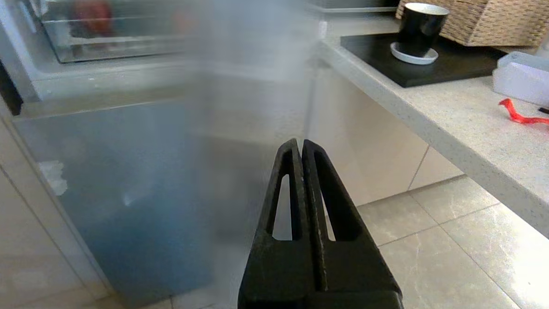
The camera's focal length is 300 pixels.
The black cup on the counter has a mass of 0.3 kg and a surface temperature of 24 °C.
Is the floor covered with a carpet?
No, the floor is covered with tiles.

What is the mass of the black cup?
0.3 kg

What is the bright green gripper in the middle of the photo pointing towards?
The gripper is black, not green.

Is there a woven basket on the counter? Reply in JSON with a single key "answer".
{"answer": "yes"}

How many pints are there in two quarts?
There are four pints in two quarts.

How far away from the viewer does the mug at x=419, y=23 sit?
I'd estimate 59.2 cm.

